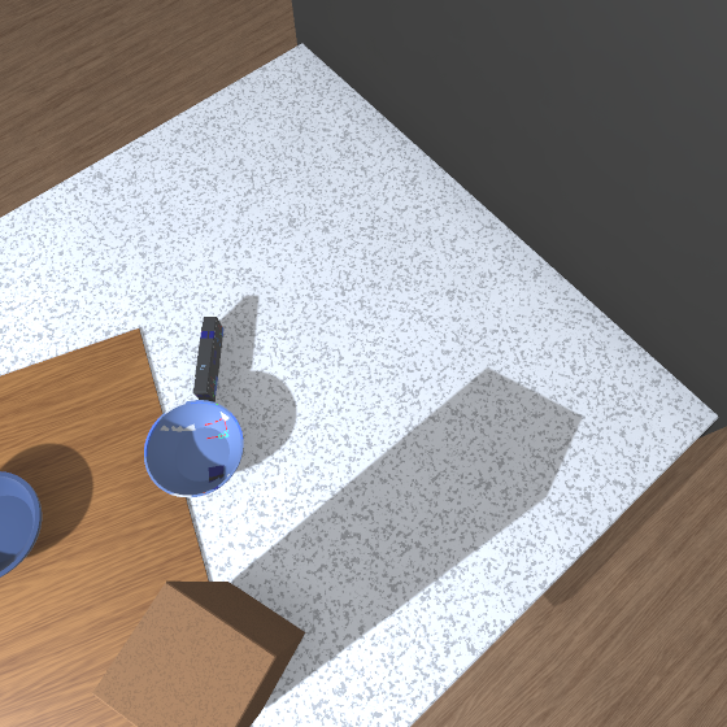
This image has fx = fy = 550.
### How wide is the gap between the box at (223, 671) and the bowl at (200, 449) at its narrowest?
68mm

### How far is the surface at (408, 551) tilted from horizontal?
0 degrees

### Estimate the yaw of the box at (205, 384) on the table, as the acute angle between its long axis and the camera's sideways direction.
89 degrees

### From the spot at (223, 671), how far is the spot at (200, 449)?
225mm

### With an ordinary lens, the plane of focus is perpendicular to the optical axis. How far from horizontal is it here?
22 degrees

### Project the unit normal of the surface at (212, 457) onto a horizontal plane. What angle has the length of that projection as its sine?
0 degrees

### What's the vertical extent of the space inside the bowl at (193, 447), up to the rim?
26mm

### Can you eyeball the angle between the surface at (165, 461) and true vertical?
40 degrees

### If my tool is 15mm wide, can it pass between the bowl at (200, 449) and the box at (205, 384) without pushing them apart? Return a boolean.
false

